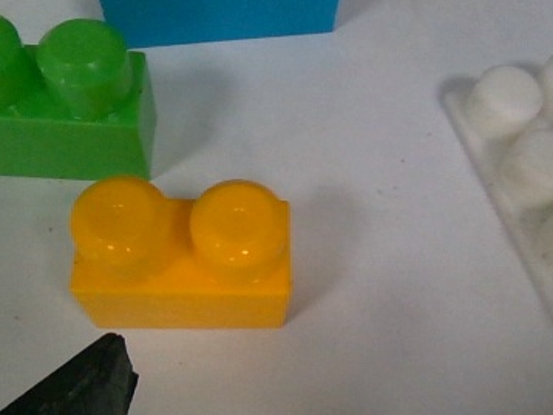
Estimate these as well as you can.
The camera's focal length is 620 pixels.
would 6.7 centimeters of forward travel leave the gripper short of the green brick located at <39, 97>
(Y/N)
Y
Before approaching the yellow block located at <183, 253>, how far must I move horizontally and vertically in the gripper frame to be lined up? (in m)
0.05 to the left / 0.02 down
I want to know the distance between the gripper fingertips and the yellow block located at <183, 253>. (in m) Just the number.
0.09
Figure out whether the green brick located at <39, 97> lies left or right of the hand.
left
